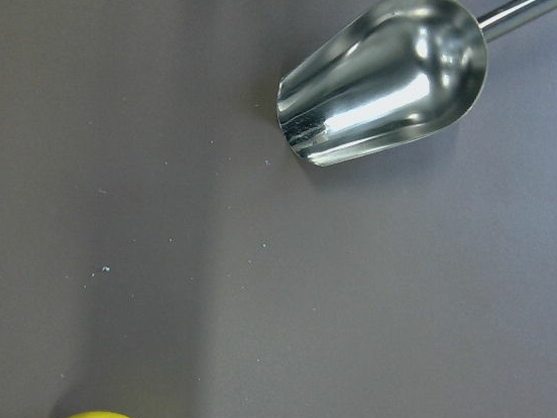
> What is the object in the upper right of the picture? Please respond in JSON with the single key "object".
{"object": "metal scoop"}
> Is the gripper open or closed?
Cannot be determined; no gripper is clearly visible.
> how far away is the metal scoop at column 384, row 78 from the camera in this shot
Give it in centimeters. Roughly is fine.
33 cm
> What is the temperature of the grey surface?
The temperature of the surface cannot be determined from the photo.
